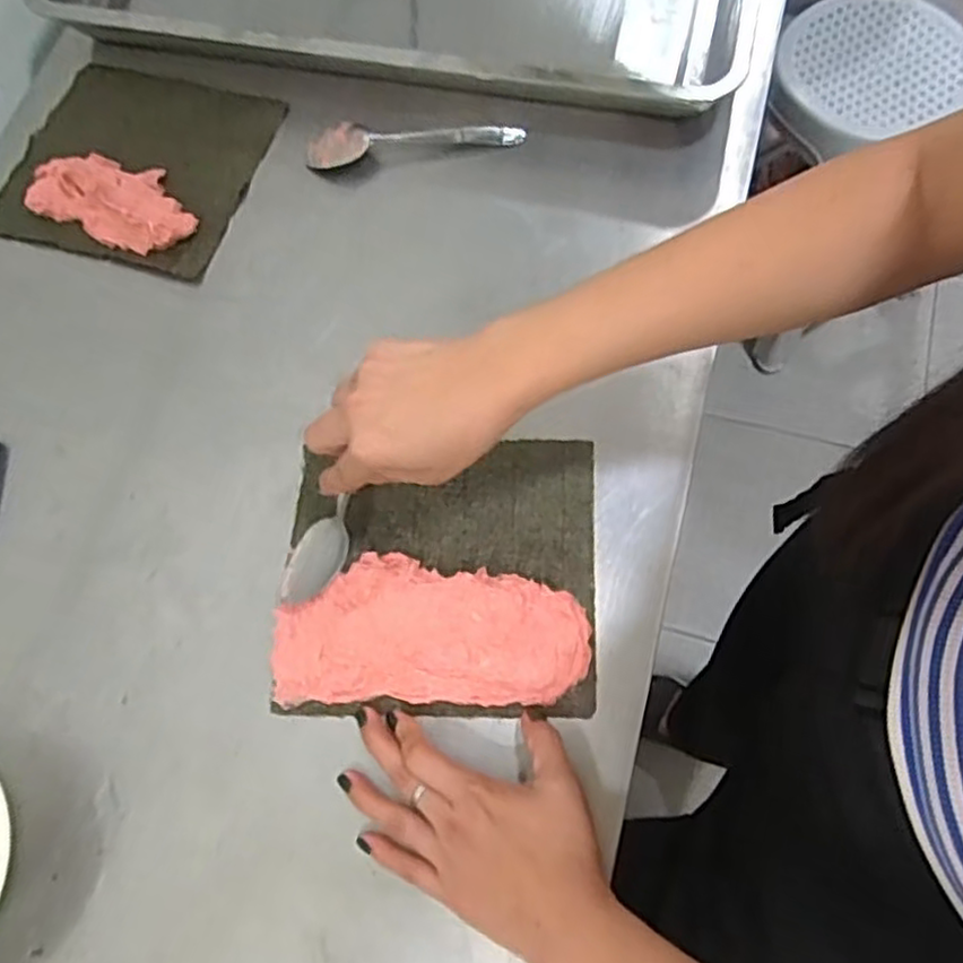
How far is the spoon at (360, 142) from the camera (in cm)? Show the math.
Opposite edges: (307, 157), (523, 128)
Real size across the view ≈ 17.0 cm
Size in pixels = √((523 − 307)² + (157 − 128)²) = 218 px
Focal length ≈ 770 px
Distance from the camera = focal length × real size / size in pixels = 770 × 17.0 / 218 = 60.0 cm
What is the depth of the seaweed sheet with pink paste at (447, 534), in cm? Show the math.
Opposite edges: (290, 540), (595, 540)
Real size across the view ≈ 19.2 cm
Size in pixels = 595 − 290 = 305 px
Distance from the camera = focal length × real size / size in pixels = 770 × 19.2 / 305 = 48.5 cm
